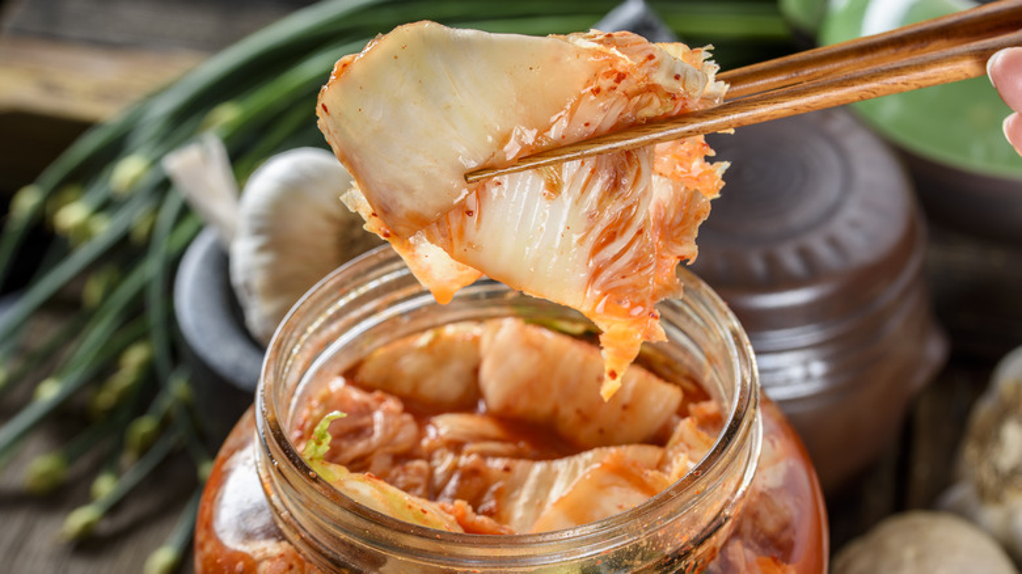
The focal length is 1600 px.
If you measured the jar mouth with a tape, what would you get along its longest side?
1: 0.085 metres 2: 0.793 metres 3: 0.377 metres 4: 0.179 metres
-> 1
